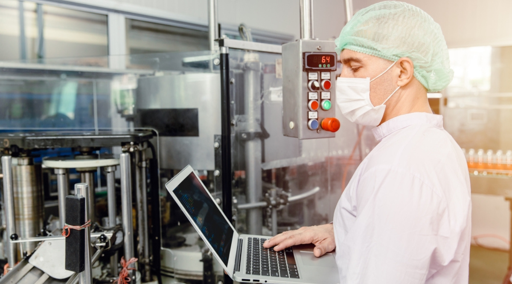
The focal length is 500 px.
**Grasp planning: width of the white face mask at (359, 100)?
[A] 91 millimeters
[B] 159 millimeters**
B

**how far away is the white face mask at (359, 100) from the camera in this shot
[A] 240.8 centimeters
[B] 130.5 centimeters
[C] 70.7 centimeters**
B

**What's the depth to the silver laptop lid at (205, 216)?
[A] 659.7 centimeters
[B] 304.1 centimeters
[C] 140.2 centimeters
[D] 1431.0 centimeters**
C

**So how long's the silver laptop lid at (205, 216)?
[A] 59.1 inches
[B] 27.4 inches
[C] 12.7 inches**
C

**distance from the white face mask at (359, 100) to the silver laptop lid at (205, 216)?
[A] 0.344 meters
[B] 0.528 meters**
B

